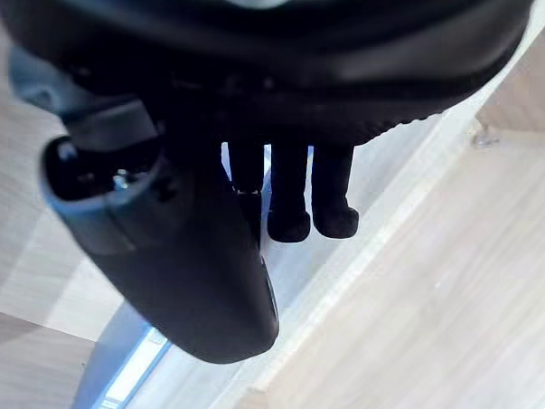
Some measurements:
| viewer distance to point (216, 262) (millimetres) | 60 |
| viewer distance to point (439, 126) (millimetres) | 175 |
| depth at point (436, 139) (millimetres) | 179 |
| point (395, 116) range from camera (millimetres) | 62 |
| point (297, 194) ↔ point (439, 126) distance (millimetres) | 114 |
